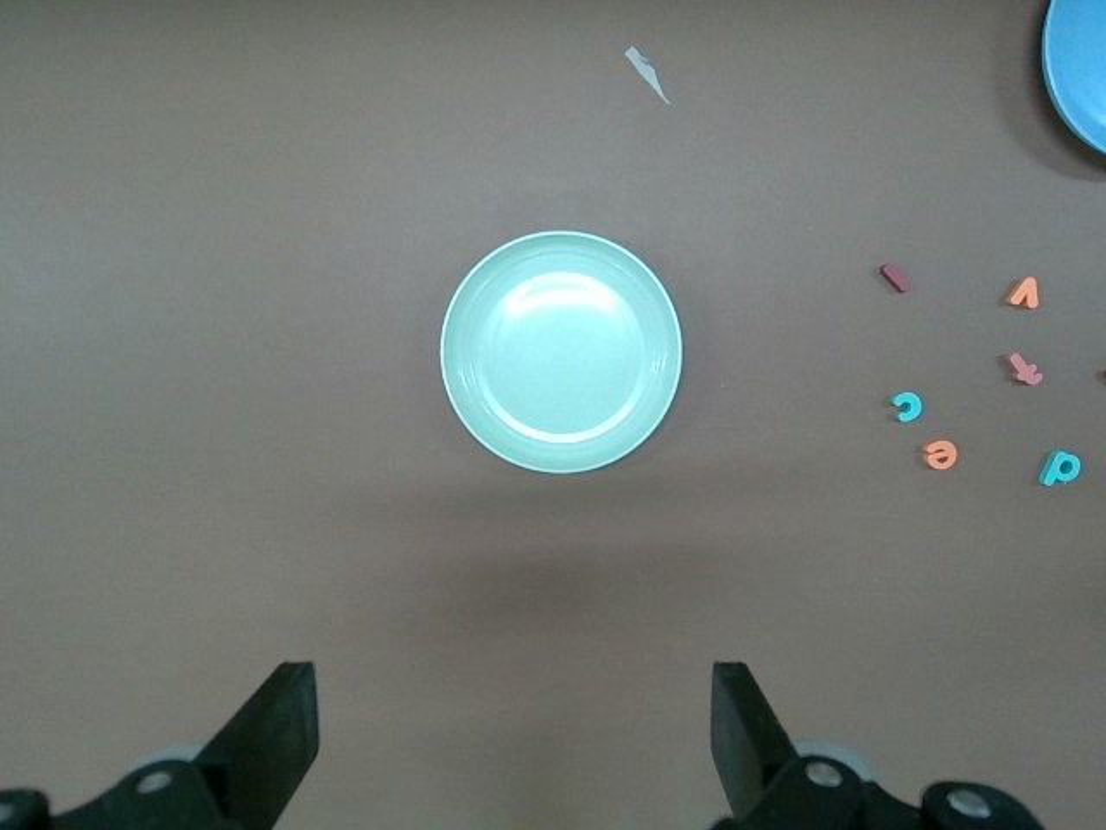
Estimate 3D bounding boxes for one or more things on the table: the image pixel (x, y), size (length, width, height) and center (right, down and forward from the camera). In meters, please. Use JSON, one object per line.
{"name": "mint green plate", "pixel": [560, 351], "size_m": [0.192, 0.191, 0.019], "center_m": [0.007, -0.050, 0.561]}

